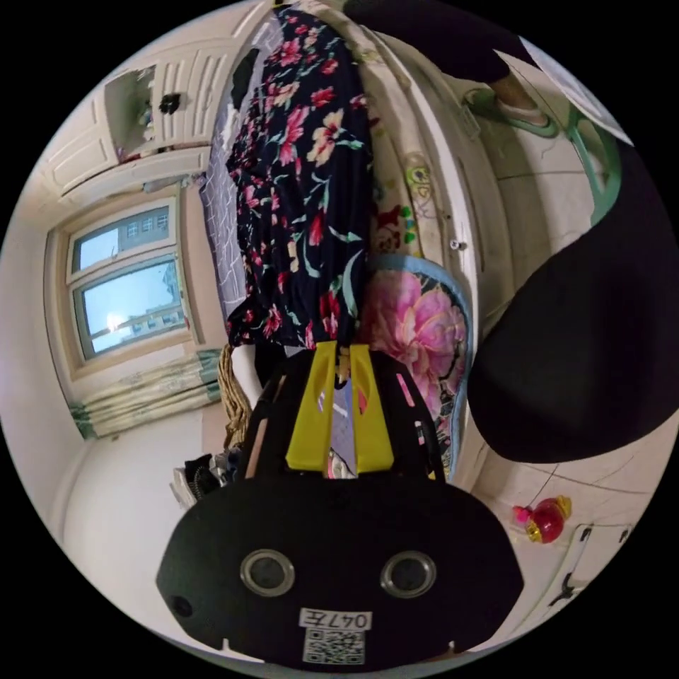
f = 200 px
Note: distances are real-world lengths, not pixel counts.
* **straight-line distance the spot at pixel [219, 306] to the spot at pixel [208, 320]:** 17.3 centimeters
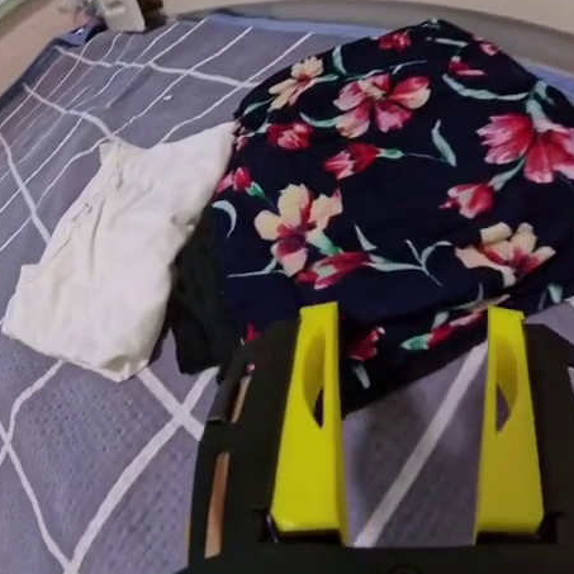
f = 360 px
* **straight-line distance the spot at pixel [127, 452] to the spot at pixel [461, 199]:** 29.2 centimeters
